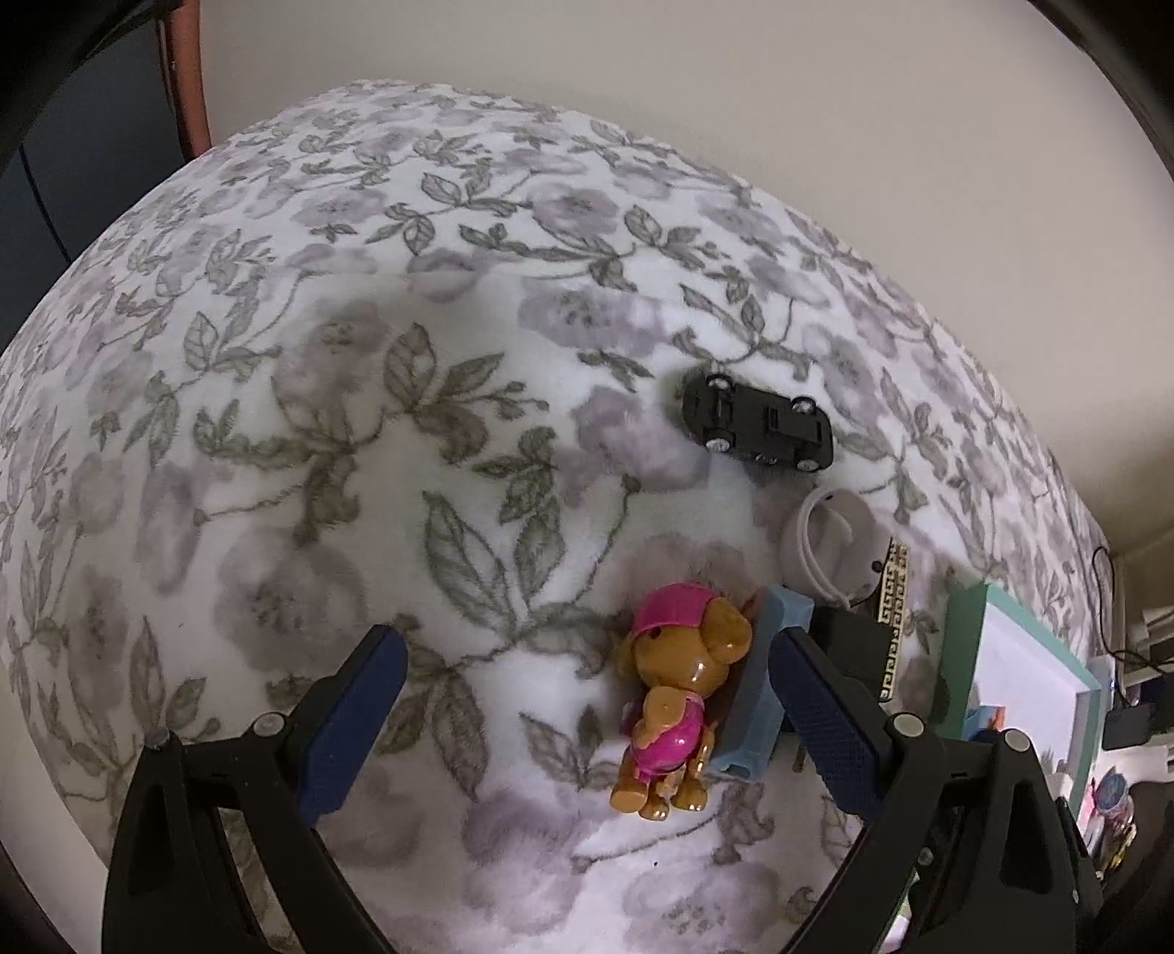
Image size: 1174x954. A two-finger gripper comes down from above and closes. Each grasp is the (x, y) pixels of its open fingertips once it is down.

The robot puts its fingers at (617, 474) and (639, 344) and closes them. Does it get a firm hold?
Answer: No

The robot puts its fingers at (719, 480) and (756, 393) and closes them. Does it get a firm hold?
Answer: Yes

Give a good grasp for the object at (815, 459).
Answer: [[747, 376], [748, 506]]

